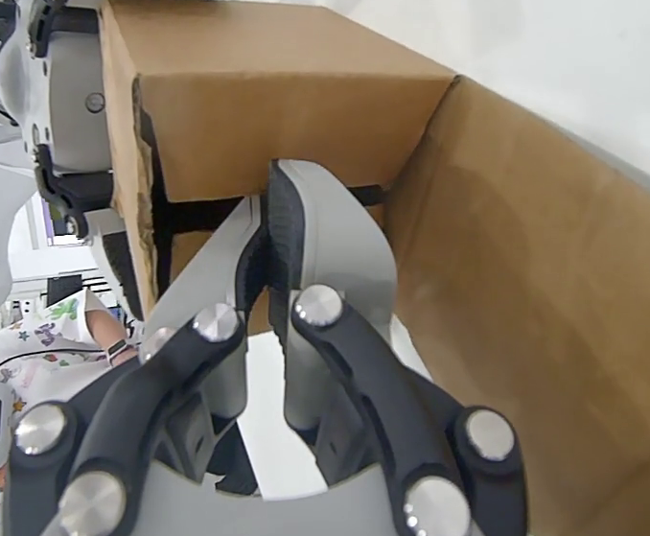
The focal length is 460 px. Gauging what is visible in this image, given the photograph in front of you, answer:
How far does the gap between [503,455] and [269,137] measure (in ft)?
0.256

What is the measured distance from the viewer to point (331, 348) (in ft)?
0.266

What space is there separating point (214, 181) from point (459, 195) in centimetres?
6.1

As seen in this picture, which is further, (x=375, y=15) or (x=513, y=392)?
(x=375, y=15)

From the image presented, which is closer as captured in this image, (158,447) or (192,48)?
(158,447)

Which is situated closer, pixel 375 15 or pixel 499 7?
pixel 499 7

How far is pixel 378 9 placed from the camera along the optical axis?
134mm

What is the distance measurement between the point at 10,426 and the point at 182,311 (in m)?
0.955

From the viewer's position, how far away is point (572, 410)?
9.9 cm

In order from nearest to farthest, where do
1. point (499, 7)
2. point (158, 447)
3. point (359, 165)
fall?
1. point (158, 447)
2. point (499, 7)
3. point (359, 165)

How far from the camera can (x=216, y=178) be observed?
0.357ft

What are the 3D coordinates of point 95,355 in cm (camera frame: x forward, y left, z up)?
(90.2, 45.7, -17.2)

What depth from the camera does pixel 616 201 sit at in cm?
8.3

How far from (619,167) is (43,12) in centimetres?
16.7

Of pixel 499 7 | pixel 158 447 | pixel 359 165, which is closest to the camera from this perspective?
pixel 158 447

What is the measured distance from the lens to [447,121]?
0.381ft

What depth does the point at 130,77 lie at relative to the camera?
88 millimetres

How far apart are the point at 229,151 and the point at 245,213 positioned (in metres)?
0.016

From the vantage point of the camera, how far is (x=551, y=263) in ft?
0.321

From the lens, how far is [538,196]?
0.320ft

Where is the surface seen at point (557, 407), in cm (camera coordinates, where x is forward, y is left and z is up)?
(10.3, -4.9, -2.9)

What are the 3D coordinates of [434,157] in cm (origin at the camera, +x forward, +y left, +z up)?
(12.1, -2.9, 3.0)

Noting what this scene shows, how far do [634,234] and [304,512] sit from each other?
7.1 centimetres
